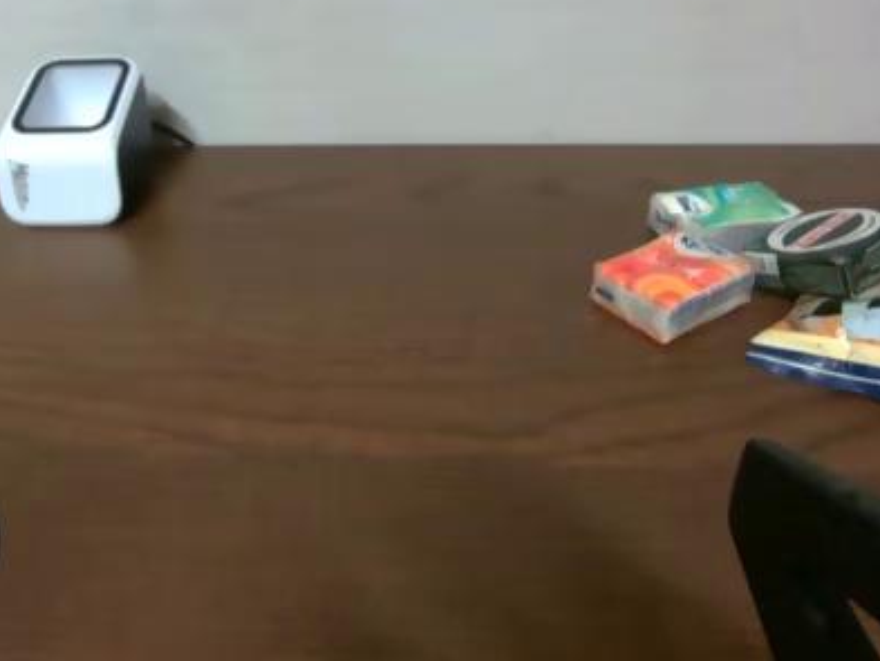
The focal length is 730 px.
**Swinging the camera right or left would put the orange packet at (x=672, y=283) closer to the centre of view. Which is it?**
right

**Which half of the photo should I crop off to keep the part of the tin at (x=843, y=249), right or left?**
left

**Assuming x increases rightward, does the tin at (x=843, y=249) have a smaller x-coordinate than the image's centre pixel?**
no

